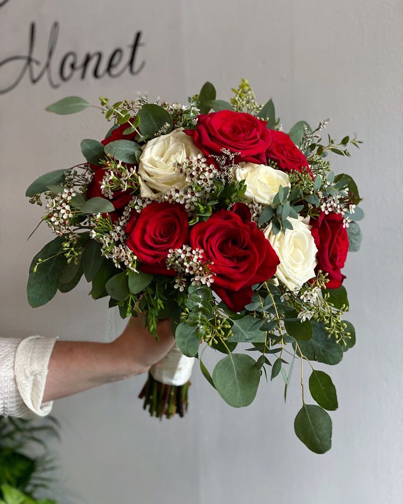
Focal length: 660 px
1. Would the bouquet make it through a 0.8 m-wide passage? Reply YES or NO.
YES.
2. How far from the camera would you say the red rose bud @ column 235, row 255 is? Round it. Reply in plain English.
The red rose bud @ column 235, row 255 sits about 0.65 m away.
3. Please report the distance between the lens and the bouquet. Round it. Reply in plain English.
0.64 m or so.
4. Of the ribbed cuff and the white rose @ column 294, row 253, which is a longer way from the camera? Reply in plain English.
The ribbed cuff lies farther out.
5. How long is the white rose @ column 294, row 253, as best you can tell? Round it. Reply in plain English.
My estimate is 0.07 m.
